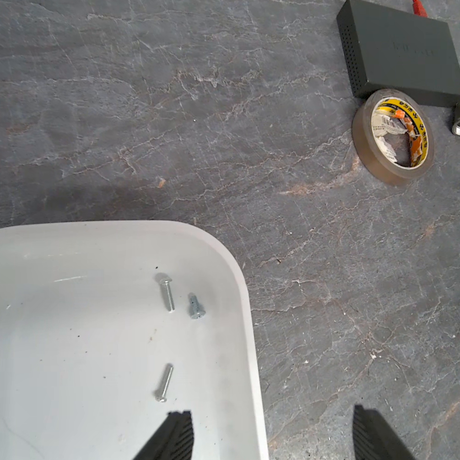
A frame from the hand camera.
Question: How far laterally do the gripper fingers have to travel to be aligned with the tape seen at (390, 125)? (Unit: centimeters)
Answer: 13.8 cm to the right.

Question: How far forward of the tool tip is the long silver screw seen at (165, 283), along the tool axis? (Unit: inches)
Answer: 5.4 in.

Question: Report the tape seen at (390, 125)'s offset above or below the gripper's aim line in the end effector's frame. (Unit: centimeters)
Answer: 5.7 cm up.

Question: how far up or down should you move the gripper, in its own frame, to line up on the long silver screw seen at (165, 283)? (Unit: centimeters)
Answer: 3.3 cm down.

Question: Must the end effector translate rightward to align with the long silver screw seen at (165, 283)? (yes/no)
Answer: No.

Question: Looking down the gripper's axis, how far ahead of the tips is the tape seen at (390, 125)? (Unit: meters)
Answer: 0.307 m.

